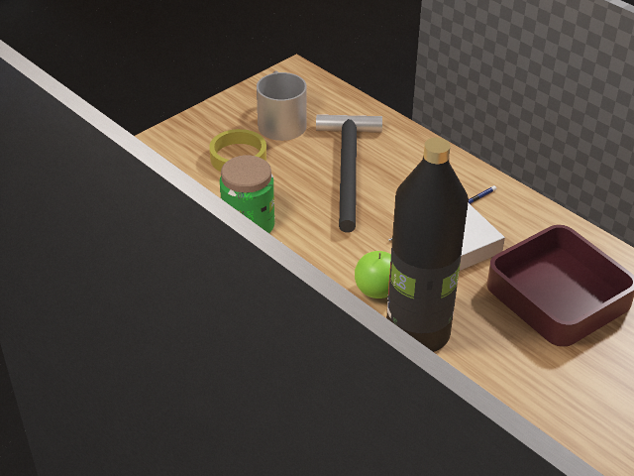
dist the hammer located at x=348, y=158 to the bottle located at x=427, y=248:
0.4 metres
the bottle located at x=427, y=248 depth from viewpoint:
1.3 metres
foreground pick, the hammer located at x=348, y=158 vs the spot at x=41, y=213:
The spot at x=41, y=213
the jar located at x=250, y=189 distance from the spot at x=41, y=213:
0.3 metres
